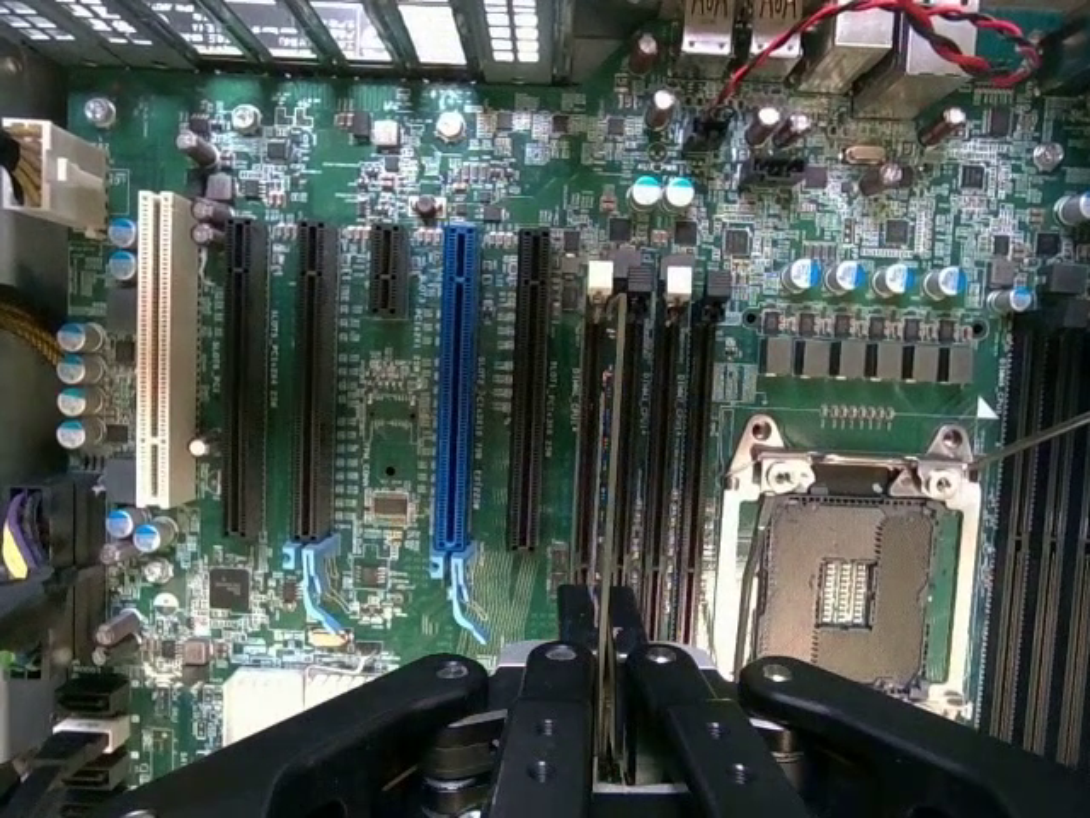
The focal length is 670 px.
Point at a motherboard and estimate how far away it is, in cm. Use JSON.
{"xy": [452, 353], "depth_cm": 18.7}
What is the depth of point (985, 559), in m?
0.197
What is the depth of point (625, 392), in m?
0.192
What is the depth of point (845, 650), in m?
0.197
